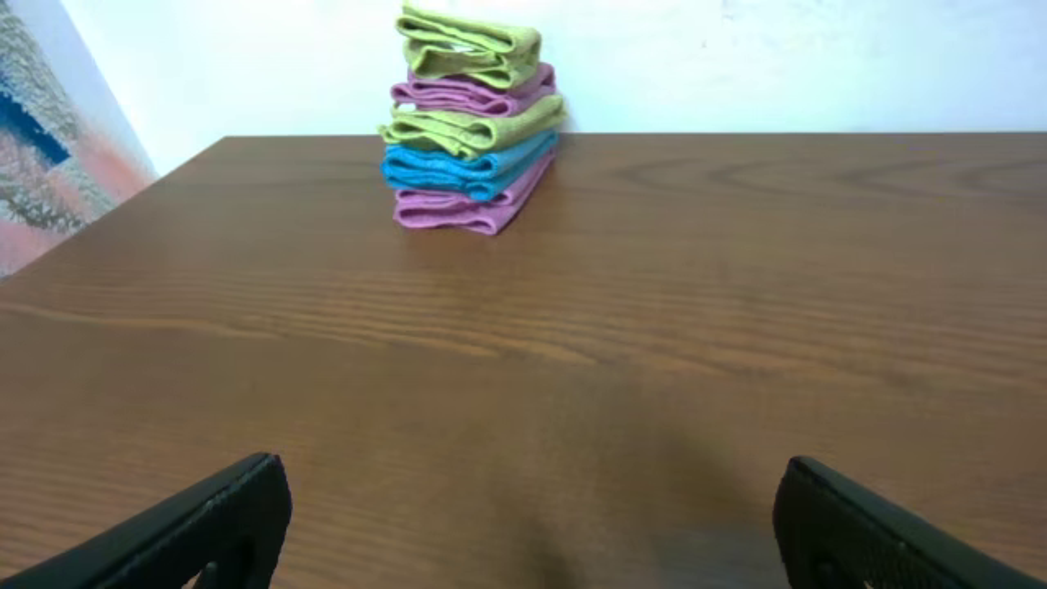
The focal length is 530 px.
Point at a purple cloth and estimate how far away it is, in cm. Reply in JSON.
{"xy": [452, 92], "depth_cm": 44.2}
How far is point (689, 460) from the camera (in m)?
0.27
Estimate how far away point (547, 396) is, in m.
0.31
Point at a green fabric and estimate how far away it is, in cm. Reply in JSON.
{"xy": [463, 133], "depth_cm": 42.8}
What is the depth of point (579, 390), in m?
0.31
